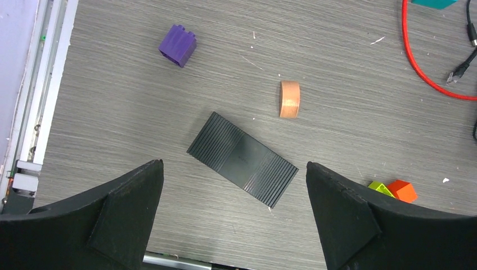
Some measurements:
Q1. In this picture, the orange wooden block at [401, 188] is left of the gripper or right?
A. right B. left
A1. A

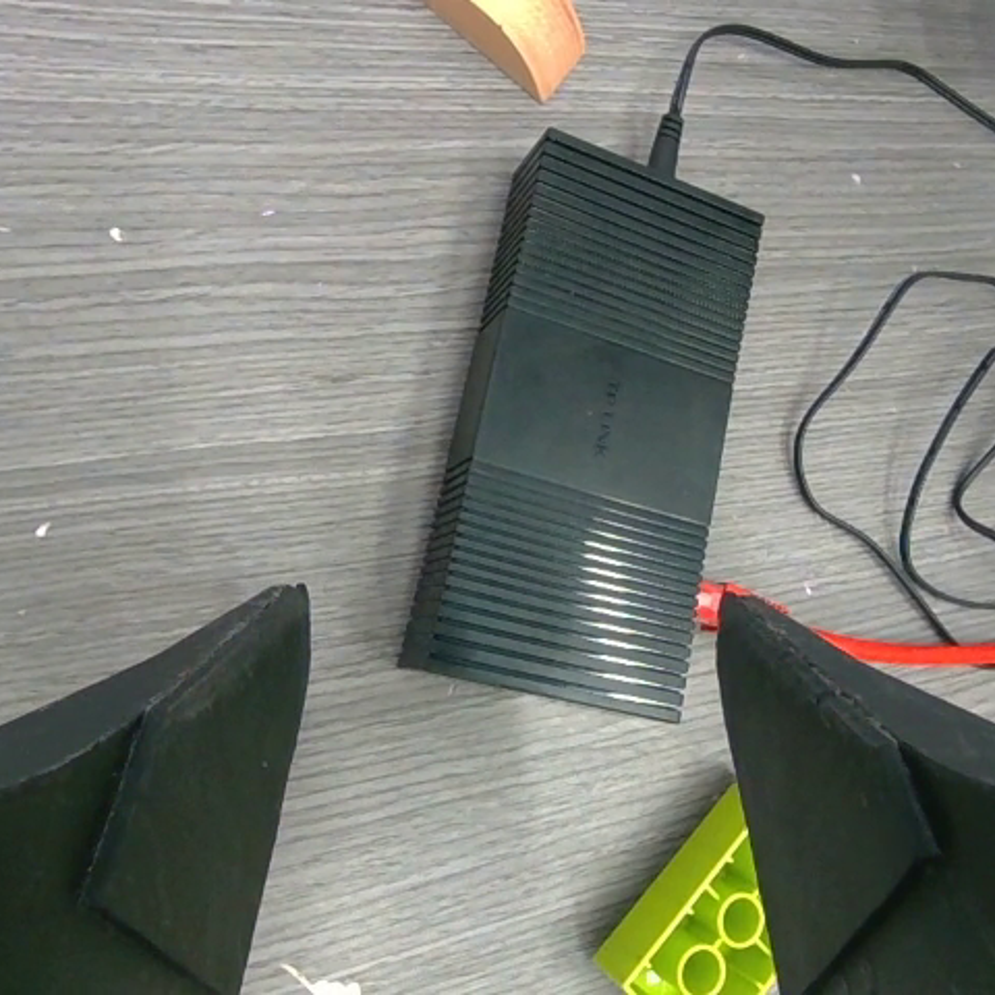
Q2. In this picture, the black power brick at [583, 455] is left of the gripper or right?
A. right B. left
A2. A

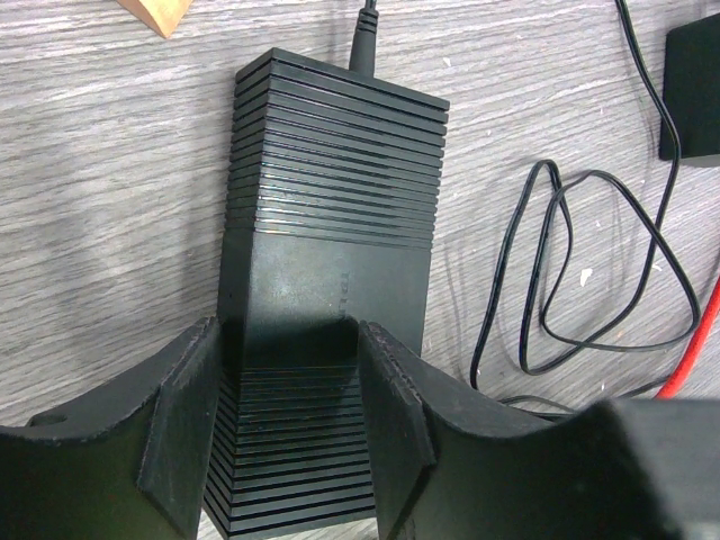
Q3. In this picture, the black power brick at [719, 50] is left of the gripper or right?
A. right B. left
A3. A

